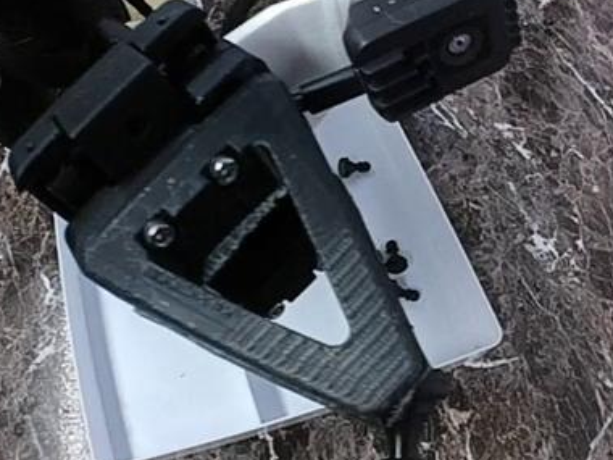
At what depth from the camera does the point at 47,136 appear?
0.402 ft

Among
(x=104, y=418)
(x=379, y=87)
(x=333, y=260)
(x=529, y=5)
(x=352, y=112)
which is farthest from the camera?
(x=529, y=5)

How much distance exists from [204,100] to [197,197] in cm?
2.4

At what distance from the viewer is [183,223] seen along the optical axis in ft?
0.416

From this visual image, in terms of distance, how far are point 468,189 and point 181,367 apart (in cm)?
25.5

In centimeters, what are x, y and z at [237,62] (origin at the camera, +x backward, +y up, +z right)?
(-12.9, 4.1, -1.7)

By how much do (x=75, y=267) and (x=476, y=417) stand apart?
0.296 metres

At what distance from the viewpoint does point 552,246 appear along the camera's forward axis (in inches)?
15.86

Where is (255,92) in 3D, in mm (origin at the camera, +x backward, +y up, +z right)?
(-130, 33, -12)

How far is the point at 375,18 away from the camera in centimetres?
14.9

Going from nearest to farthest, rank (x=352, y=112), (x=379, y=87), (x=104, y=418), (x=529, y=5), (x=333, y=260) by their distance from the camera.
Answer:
(x=333, y=260) < (x=379, y=87) < (x=104, y=418) < (x=352, y=112) < (x=529, y=5)

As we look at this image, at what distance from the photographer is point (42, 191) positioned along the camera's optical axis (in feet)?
0.422

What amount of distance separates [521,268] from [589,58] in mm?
275

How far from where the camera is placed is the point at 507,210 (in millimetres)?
417

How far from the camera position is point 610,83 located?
0.494 meters

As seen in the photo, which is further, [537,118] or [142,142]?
[537,118]

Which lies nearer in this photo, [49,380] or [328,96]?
[328,96]

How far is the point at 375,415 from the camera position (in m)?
0.105

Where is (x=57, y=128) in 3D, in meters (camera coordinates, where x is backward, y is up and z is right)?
(-0.123, 0.024, -0.060)

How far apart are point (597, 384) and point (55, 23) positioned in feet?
1.284

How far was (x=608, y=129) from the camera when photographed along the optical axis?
462 mm

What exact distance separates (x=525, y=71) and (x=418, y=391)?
47.0 cm

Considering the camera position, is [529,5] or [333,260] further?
[529,5]
